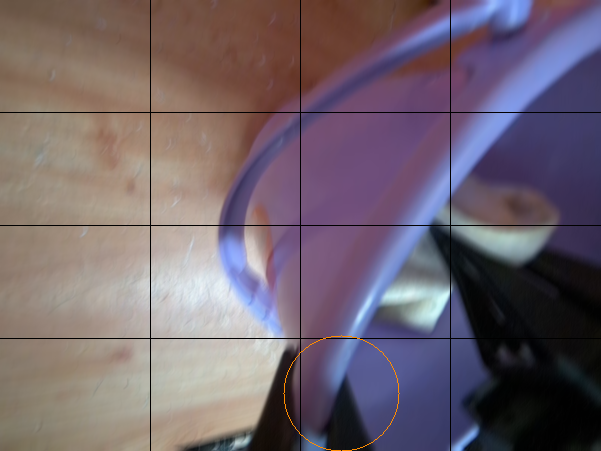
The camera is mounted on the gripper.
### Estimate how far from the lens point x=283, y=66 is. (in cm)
It's roughly 22.4 centimeters from the lens.

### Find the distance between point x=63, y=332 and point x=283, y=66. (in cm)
It comes to 27.5 centimeters.

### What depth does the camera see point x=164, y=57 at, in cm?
Maybe 18.9 centimeters.

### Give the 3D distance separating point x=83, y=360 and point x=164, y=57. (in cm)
Roughly 24.0 centimeters in a straight line.

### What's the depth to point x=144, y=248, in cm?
Maybe 21.8 centimeters.

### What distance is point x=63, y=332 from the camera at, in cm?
21.0 centimeters, roughly.

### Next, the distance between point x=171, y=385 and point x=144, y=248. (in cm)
13.7 centimeters or so.

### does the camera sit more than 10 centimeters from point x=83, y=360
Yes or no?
Yes

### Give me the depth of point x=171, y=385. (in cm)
The depth is 26.0 centimeters.

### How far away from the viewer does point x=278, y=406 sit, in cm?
About 6.2 centimeters from the camera.

